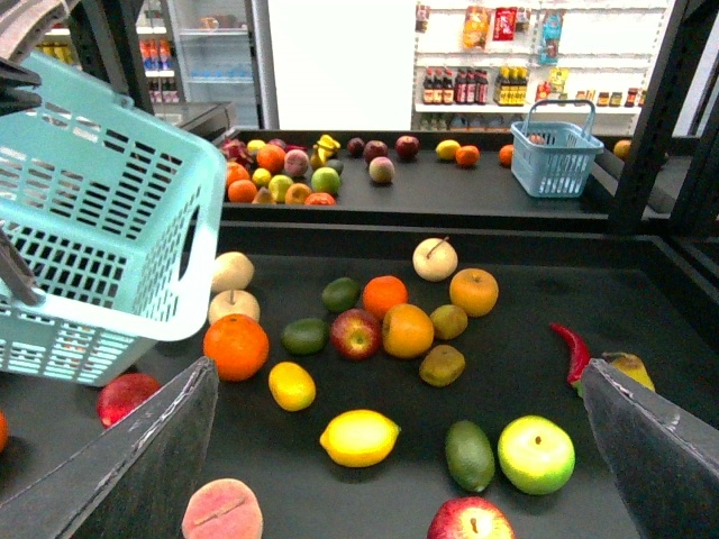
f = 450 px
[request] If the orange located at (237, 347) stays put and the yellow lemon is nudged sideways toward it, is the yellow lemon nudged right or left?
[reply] Left.
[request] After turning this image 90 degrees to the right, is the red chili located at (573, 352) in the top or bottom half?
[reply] Bottom.
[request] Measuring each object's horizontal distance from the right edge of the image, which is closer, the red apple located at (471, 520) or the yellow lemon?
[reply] The red apple.
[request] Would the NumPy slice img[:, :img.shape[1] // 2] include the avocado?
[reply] No.
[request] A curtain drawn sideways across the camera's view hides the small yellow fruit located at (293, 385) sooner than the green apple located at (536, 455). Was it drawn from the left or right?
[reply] Left.
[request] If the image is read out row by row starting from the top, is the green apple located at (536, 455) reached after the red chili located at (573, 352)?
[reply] Yes.
